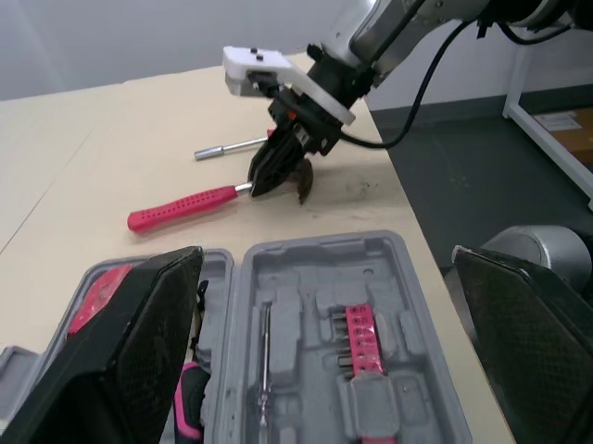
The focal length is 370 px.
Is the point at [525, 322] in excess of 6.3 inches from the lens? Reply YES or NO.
NO.
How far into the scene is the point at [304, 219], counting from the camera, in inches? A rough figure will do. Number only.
13
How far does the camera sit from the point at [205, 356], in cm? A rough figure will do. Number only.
23
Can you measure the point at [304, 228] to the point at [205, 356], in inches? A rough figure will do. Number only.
5
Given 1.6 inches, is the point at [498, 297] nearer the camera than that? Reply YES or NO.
NO.
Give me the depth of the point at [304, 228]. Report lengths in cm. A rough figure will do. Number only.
32
